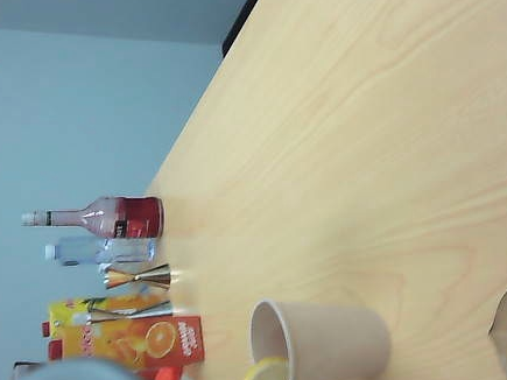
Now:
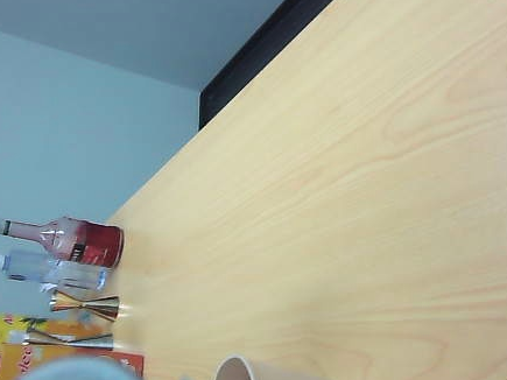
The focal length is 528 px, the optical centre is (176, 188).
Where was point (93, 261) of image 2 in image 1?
[138, 234]
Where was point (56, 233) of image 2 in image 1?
[96, 215]
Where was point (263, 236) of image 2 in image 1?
[284, 175]
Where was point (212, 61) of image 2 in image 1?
[228, 10]
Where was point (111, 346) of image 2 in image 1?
[170, 312]
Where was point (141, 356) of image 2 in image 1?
[198, 316]
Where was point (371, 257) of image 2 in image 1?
[387, 174]
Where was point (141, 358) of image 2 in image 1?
[198, 318]
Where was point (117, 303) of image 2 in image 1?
[167, 270]
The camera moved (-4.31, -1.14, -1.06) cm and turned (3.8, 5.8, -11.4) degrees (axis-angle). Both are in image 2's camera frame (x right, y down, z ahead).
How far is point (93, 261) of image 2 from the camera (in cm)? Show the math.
In image 1: (138, 234)
Lens distortion: small
Without the rotation = (138, 234) rotated by (-3.8, -5.8, 11.4) degrees = (71, 256)
Shift in x = 71 − 93 = -22 px
Pixels from centre = 71 − 176 = -105 px
Depth = (focal length × move right − pixels from centre × move ahead) / shift = (528 × (-4.31) − (-105) × (-1.06)) / (-22) = (-2275.68 − 111.3) / (-22) = -2386.98 / (-22) = 108.5 cm
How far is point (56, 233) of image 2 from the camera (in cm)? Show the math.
In image 1: (96, 215)
Lens distortion: small
Without the rotation = (96, 215) rotated by (-3.8, -5.8, 11.4) degrees = (33, 229)
Shift in x = 33 − 56 = -23 px
Pixels from centre = 33 − 176 = -143 px
Depth = (focal length × move right − pixels from centre × move ahead) / shift = (528 × (-4.31) − (-143) × (-1.06)) / (-23) = (-2275.68 − 151.58) / (-23) = -2427.26 / (-23) = 105.5 cm
